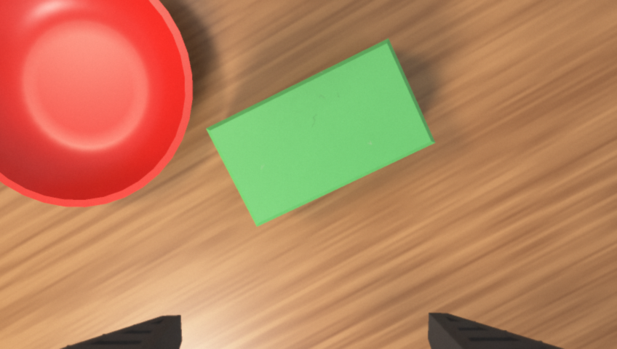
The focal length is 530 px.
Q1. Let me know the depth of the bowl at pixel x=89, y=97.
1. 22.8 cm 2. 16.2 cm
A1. 1

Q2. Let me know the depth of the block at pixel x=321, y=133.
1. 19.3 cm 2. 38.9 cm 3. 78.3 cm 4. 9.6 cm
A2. 1

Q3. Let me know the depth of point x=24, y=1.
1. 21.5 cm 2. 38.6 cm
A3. 1

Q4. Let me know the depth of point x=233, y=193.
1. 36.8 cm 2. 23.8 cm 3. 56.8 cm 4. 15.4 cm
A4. 2

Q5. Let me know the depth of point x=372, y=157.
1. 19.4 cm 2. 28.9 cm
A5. 1

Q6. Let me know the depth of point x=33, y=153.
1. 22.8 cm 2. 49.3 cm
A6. 1

